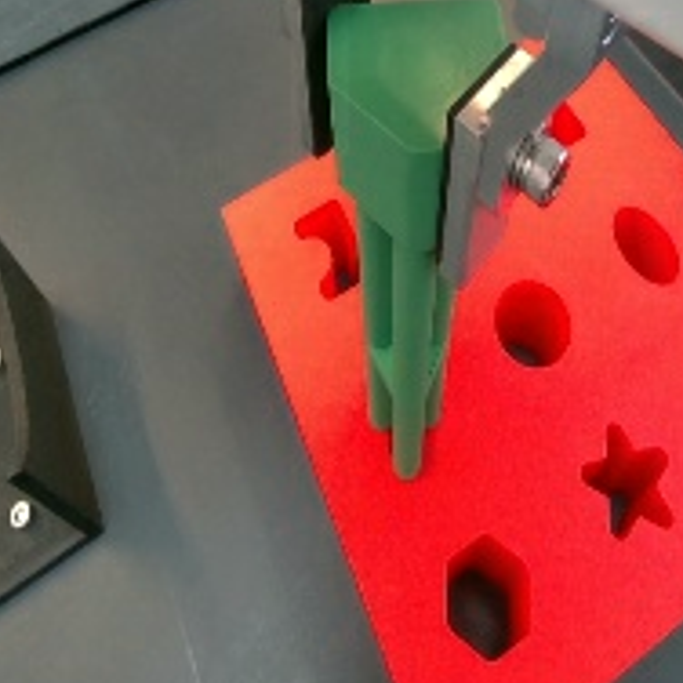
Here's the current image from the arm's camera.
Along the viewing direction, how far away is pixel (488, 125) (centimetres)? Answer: 10.5 centimetres
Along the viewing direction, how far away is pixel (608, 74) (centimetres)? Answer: 31.0 centimetres
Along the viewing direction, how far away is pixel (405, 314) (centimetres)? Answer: 15.8 centimetres
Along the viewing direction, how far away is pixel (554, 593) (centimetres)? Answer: 21.7 centimetres
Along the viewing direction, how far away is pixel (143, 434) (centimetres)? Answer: 31.0 centimetres
